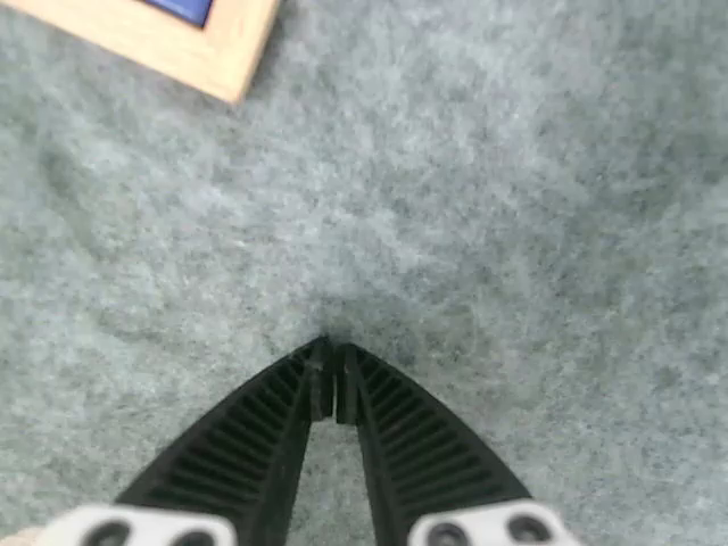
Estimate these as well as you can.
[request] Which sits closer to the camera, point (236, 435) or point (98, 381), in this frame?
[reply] point (236, 435)
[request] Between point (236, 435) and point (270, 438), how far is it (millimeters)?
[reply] 6
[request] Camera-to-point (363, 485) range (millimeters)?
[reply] 128
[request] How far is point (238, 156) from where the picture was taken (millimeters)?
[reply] 105
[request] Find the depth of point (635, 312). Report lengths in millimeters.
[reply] 121
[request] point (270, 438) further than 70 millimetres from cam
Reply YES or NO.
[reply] YES
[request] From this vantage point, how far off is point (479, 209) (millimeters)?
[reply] 112
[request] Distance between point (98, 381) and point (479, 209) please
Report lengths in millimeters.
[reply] 94
